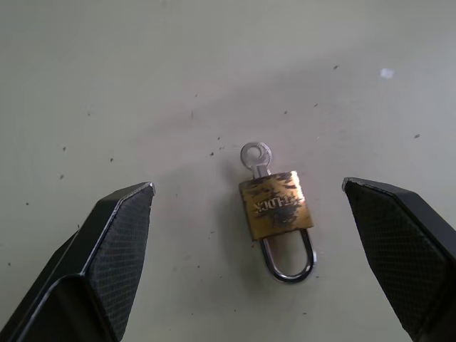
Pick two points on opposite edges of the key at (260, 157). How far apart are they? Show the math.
Real size ≈ 1.3 cm
Edge pixels: (242, 163), (271, 155)
Size in the image = sqrt((271 - 242)^2 + (163 - 155)^2) = 30 px
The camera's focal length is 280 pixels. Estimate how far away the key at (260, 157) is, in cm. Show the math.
Depth = focal length * real size / size in the image = 280 * 1.3 / 30 = 12.1 cm
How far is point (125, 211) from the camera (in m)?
0.08
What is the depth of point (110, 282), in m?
0.06
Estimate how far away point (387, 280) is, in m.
0.08
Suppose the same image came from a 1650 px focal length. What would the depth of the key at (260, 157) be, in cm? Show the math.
Depth = focal length * real size / size in the image = 1650 * 1.3 / 30 = 71.5 cm
